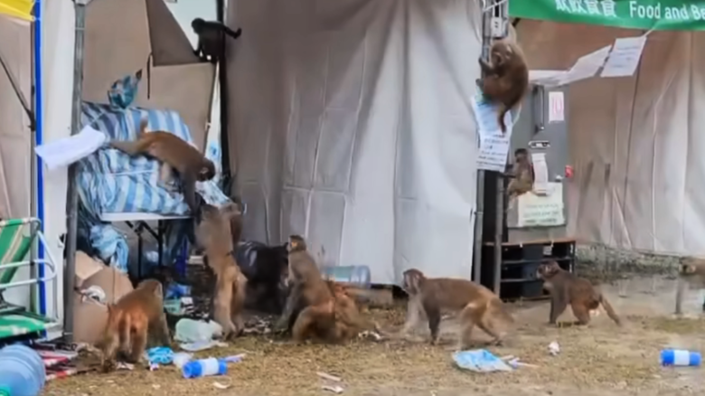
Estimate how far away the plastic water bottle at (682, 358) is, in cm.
705.5
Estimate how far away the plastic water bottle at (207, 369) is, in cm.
660.5
